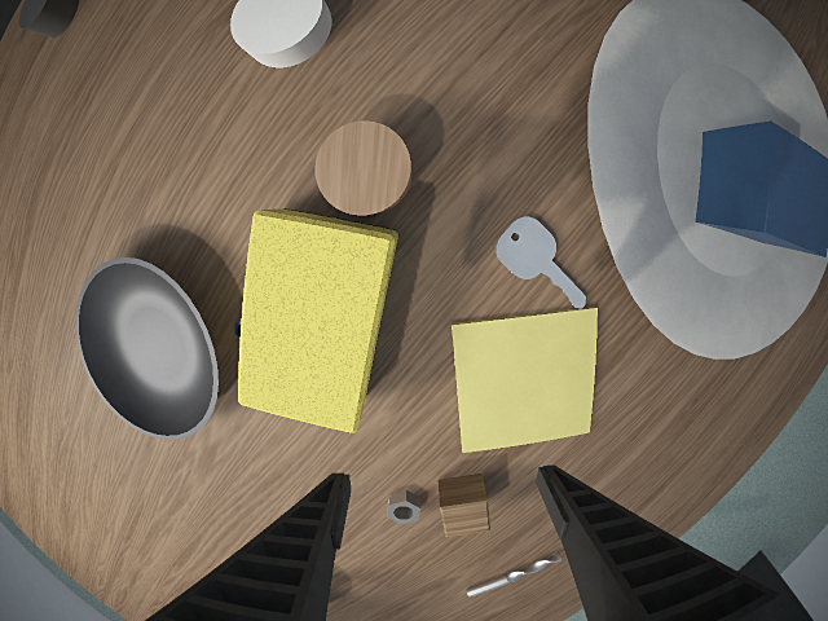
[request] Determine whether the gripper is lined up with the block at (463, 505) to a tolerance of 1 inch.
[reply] Nope
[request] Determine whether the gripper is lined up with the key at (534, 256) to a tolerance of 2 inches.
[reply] Nope
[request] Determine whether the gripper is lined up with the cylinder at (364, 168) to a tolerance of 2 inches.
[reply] Nope
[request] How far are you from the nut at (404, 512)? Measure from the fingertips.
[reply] 13.3 centimeters
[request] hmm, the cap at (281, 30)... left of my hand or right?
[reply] Left
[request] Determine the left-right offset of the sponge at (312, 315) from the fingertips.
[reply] Left: 5.1 centimeters
